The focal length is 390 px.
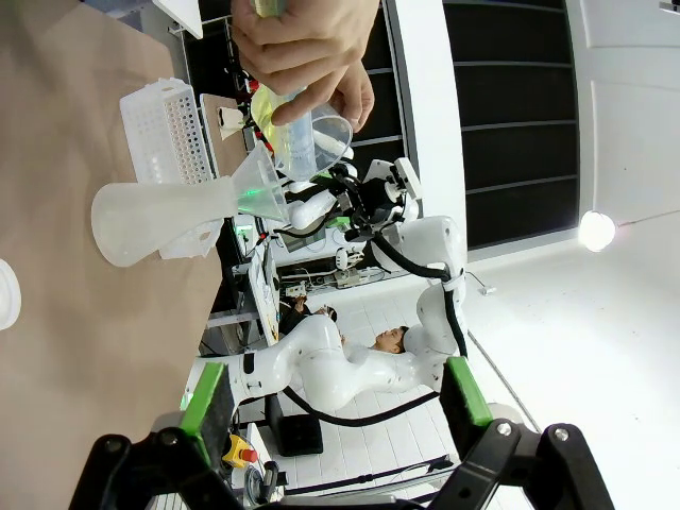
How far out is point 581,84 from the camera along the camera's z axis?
4706 mm

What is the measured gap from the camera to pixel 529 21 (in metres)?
4.245

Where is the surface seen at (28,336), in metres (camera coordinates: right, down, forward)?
(-0.249, 0.059, 0.233)

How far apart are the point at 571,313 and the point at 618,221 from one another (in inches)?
79.93

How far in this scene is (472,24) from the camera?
4.167 metres

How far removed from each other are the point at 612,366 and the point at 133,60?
436.7 centimetres

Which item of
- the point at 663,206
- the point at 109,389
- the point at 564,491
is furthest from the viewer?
the point at 663,206

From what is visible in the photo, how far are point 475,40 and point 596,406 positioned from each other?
4.529m

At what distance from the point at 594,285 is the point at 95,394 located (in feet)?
18.154

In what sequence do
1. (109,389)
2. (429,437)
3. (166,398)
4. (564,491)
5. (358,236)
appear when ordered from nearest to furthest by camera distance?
(564,491)
(109,389)
(166,398)
(358,236)
(429,437)

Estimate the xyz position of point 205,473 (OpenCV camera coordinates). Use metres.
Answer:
(-0.033, 0.053, 0.083)

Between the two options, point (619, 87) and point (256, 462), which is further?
point (619, 87)

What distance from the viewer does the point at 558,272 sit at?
4864mm

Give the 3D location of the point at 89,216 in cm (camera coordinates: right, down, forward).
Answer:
(-28.1, -5.3, 37.2)

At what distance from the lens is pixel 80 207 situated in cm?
35.2

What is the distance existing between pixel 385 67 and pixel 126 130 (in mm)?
4499

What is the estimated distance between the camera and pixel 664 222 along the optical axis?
3.873m

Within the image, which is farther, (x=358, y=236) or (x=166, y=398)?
(x=358, y=236)

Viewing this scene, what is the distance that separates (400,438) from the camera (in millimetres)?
2938

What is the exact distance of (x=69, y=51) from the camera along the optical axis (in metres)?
0.325

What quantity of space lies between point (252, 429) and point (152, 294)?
828 mm

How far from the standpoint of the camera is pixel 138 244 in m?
0.406

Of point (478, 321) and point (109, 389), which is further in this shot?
point (478, 321)
